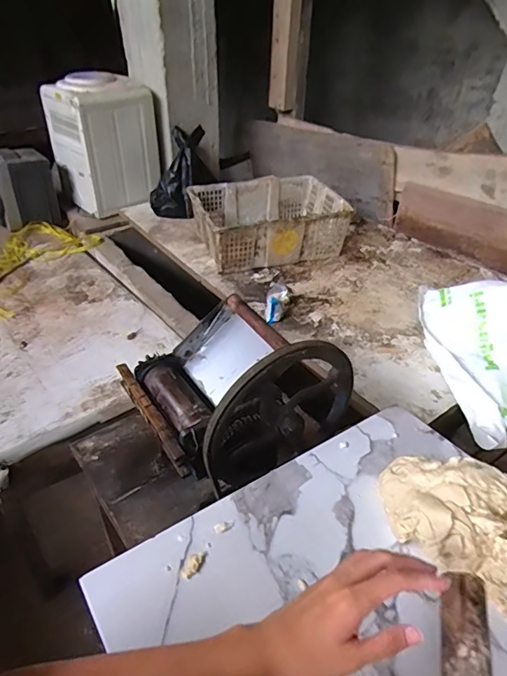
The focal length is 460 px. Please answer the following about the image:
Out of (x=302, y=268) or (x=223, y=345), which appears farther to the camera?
(x=302, y=268)

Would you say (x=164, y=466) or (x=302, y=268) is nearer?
(x=164, y=466)

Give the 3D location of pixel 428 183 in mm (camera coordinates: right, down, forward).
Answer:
(595, -524, 1612)

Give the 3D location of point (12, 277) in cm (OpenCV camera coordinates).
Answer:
(-77.9, -19.6, 149.1)

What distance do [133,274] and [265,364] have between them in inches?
40.52

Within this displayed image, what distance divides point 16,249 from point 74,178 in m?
0.41

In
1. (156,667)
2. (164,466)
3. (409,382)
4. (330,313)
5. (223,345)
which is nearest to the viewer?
(156,667)

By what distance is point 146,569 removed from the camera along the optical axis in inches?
19.50

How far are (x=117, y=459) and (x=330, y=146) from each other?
4.889ft

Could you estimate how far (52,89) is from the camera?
67.12 inches

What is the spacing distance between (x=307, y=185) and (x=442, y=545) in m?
1.44

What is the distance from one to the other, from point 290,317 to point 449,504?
0.81m

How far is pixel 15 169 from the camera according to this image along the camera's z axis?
1656 mm

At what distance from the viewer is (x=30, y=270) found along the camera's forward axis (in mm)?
1526

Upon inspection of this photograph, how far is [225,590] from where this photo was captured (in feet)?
1.57

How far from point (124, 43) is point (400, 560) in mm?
1980

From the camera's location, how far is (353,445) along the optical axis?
0.64m

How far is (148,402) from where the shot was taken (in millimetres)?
704

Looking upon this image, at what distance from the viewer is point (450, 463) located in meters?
0.54

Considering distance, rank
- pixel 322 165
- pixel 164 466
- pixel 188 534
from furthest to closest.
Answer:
pixel 322 165, pixel 164 466, pixel 188 534

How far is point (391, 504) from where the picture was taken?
54.0 cm

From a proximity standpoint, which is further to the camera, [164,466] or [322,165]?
[322,165]

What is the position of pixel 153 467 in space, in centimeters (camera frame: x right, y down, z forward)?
(-18.9, 24.5, 86.5)
